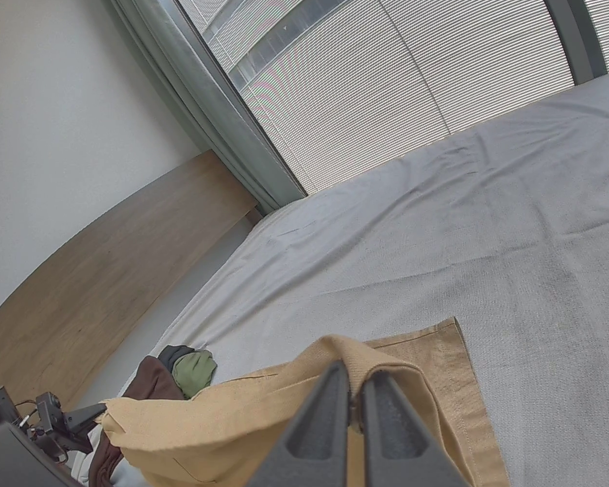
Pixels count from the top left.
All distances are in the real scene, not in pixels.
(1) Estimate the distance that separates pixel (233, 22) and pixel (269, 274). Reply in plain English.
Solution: Pixel (233, 22) and pixel (269, 274) sit about 120.5 cm from each other.
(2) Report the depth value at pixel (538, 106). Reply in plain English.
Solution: The camera sees pixel (538, 106) at a depth of 46.6 cm.
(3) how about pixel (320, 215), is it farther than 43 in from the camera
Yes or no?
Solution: no
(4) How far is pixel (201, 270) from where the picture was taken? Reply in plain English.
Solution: Relative to the camera, pixel (201, 270) sits at a depth of 110.5 cm.
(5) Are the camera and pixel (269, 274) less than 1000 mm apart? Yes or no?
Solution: yes
